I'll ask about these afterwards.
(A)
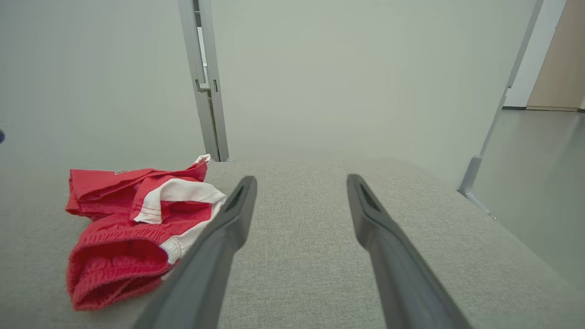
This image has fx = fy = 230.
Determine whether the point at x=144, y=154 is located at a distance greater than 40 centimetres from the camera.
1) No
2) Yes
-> 2
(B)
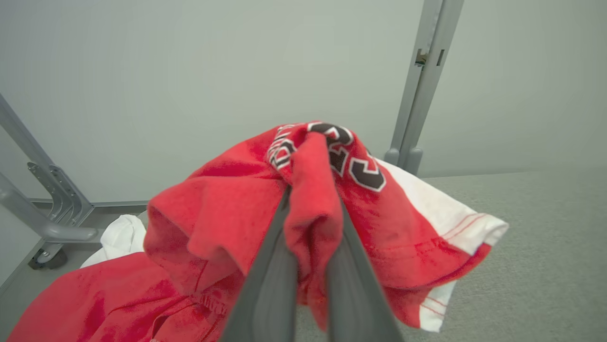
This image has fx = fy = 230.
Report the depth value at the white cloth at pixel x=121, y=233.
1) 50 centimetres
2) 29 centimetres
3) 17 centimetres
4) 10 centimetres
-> 2
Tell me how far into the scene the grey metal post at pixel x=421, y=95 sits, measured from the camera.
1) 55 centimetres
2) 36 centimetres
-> 1
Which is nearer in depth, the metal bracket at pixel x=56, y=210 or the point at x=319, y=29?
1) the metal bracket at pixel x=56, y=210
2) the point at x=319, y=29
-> 2
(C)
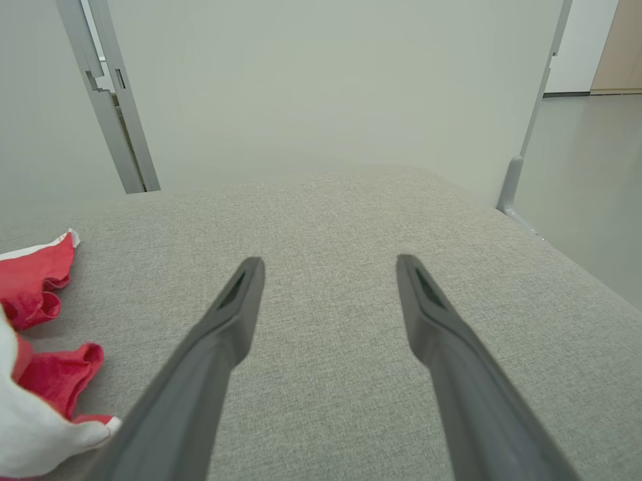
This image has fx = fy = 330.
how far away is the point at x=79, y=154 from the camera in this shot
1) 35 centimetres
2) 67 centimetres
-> 2
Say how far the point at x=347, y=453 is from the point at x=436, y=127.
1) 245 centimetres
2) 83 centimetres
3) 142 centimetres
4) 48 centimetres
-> 2
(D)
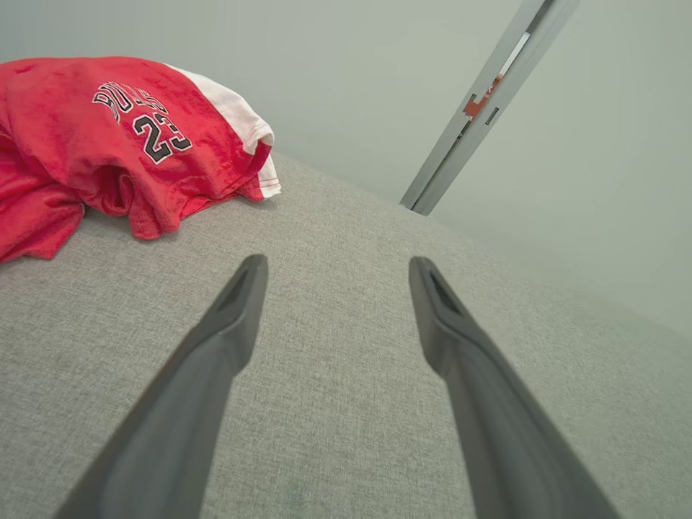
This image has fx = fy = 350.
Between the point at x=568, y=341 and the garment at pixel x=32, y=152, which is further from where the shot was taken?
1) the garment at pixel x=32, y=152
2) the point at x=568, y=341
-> 2
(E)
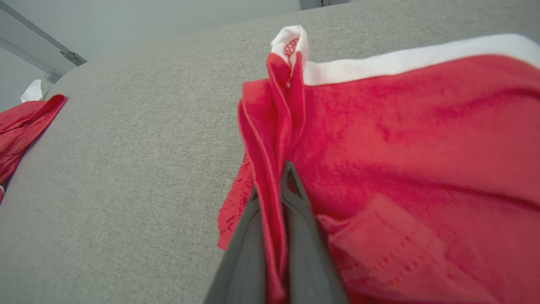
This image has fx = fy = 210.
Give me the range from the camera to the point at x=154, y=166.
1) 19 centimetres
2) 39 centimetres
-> 1
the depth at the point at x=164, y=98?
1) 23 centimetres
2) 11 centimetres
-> 1
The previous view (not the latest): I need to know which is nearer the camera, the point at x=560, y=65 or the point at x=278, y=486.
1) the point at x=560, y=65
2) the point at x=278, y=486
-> 2
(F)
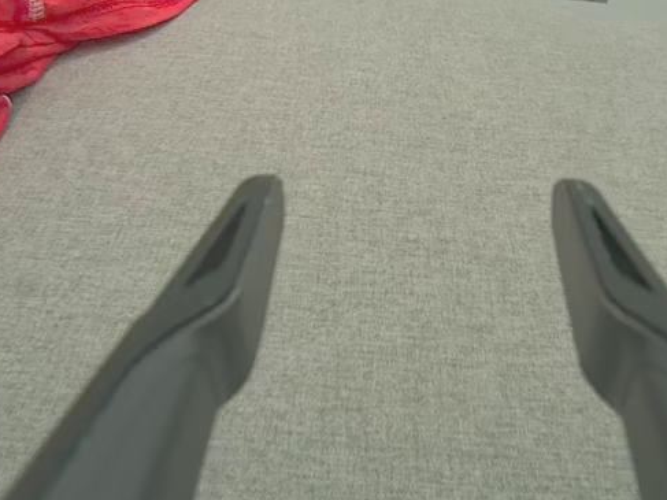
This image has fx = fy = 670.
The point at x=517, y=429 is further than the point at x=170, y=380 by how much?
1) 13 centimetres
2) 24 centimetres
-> 1
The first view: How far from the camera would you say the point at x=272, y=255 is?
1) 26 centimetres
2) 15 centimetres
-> 1
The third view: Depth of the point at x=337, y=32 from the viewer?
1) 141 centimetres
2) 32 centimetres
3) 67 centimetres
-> 3
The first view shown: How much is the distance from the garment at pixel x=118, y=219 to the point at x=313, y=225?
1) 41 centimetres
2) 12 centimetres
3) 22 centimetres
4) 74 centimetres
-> 3
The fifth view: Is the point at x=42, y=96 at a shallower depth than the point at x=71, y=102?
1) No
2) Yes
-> 1
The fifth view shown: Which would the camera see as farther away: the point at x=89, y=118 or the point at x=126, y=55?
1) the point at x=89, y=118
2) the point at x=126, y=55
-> 2
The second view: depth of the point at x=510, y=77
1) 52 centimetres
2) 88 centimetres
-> 1
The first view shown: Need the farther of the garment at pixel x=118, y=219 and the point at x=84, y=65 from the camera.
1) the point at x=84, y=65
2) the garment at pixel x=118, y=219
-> 1
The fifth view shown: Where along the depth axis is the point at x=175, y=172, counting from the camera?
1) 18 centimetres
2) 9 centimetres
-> 1
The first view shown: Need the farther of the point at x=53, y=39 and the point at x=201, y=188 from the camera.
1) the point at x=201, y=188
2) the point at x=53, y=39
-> 2
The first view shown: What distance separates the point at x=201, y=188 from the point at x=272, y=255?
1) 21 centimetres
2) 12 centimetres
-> 2
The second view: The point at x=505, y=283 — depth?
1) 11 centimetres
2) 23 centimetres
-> 2
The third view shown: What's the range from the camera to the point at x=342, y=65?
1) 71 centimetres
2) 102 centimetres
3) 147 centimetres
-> 1
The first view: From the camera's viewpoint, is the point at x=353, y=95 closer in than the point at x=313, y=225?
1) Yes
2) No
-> 2
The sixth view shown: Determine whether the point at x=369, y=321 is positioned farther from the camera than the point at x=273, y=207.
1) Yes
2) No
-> 1
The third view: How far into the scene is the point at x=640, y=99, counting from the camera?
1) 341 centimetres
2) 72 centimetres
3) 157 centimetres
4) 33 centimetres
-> 1
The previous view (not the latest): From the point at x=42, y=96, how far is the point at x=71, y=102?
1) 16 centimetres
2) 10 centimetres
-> 1
